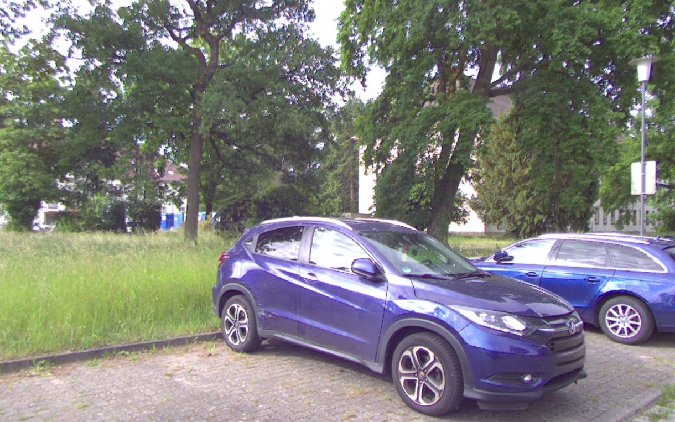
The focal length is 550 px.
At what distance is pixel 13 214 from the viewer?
137 feet

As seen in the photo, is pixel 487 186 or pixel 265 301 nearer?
pixel 265 301

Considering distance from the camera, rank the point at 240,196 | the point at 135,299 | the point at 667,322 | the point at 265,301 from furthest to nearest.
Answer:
1. the point at 240,196
2. the point at 667,322
3. the point at 135,299
4. the point at 265,301

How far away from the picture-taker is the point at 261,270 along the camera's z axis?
6.19m

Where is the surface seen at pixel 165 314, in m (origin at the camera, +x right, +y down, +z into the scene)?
(-2.34, 1.36, 7.21)

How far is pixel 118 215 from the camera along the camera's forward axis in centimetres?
4391

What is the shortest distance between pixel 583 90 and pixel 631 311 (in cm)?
1772

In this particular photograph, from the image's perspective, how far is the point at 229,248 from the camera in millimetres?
6730

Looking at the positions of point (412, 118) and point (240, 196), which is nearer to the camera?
point (412, 118)

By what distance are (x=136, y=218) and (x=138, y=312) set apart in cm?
4066

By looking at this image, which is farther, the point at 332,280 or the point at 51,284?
the point at 51,284

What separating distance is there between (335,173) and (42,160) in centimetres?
3554

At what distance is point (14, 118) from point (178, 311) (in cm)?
4329

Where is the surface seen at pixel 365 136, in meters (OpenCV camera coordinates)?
(1.56, -4.15, 32.35)

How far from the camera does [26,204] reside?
42.4m

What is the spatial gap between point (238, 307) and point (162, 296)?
161 centimetres

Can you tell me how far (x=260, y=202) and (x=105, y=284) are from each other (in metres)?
24.9

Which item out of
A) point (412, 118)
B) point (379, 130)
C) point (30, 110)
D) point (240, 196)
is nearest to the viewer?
point (412, 118)

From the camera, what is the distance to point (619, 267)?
26.8ft

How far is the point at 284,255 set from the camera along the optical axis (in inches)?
244

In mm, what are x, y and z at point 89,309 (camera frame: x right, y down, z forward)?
(-3113, 1187, 6574)

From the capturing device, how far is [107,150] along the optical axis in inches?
1774

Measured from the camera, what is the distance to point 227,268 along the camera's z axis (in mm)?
6612
